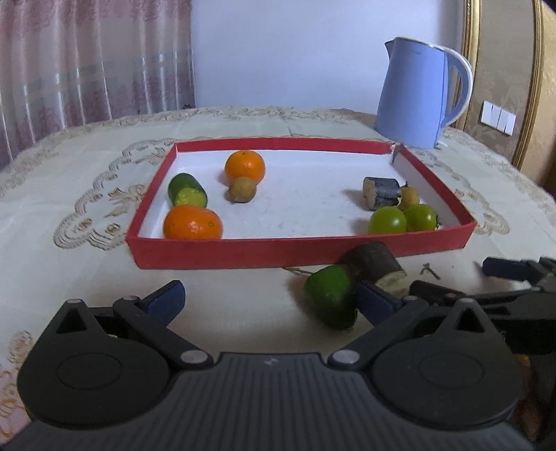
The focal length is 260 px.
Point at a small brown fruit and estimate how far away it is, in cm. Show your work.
Pixel: (242, 190)
Edges: (229, 189), (256, 189)
Span in the image = 256 - 229 = 27 px
Actual span: about 2.6 cm
Depth = focal length * actual span / span in the image = 260 * 2.6 / 27 = 25.0 cm
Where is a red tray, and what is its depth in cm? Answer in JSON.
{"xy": [255, 249], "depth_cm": 17.8}
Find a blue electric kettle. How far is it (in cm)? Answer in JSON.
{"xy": [412, 115], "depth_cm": 43.6}
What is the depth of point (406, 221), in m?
0.23
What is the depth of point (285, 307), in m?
0.17
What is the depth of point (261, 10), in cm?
86.7
